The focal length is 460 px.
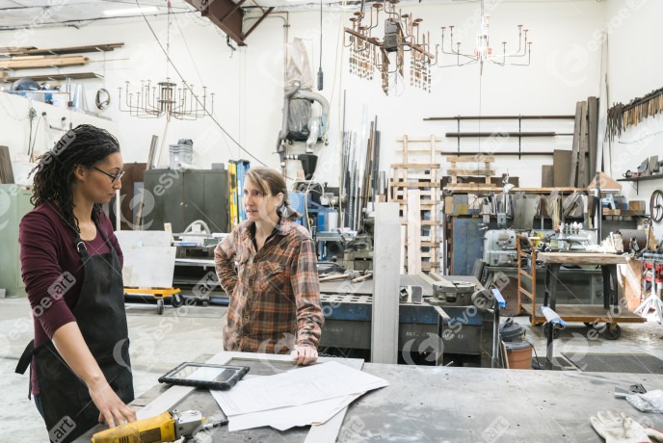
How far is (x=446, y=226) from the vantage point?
6.32 meters

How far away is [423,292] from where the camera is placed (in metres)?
2.80

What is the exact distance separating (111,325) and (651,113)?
20.6 feet

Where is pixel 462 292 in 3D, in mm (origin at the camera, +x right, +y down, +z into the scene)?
(709, 385, 2491)

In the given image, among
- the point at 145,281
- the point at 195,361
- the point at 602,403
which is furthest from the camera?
the point at 145,281

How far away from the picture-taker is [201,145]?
25.3 ft

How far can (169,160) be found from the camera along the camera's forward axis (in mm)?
7877

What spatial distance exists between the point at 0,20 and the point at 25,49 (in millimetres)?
557

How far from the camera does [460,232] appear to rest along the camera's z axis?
234 inches

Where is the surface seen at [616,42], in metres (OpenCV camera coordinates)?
(4.07, -2.55, 6.51)

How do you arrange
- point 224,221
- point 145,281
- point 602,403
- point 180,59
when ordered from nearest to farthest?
point 602,403, point 145,281, point 224,221, point 180,59

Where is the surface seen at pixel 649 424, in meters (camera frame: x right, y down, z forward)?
(0.76, 0.48, 1.09)

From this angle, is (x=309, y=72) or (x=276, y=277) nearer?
(x=276, y=277)

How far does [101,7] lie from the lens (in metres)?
7.46

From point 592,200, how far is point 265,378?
5.40 metres

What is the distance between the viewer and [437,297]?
258 centimetres

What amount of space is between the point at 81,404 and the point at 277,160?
6.51 meters

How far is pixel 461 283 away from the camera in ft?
8.90

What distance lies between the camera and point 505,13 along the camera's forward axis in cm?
703

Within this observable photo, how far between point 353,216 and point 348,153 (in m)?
1.01

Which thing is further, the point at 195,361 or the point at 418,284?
the point at 418,284

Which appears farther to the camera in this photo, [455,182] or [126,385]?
[455,182]

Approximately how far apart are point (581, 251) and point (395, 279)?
302 centimetres
